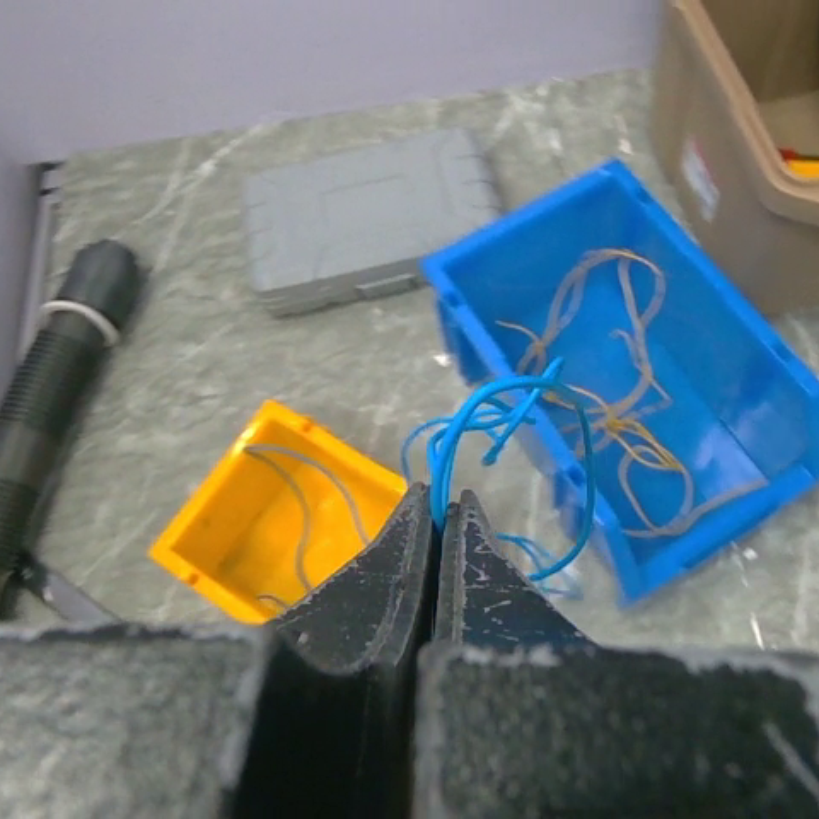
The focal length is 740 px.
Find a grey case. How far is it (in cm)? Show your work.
Position in the image: (352, 212)
Endpoints: (247, 251), (495, 192)
Size in pixels = √((495 − 247)² + (251 − 192)²) = 255 px
Physical size ≈ 19.4 cm
Distance from the camera = focal length × physical size / size in pixels = 740 × 19.4 / 255 = 56.3 cm
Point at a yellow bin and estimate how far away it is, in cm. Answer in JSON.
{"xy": [227, 546], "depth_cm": 49.6}
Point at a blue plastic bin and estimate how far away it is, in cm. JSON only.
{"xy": [739, 427], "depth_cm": 50.4}
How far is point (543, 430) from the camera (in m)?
0.414
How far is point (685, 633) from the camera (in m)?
0.472
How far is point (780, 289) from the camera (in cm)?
50.9
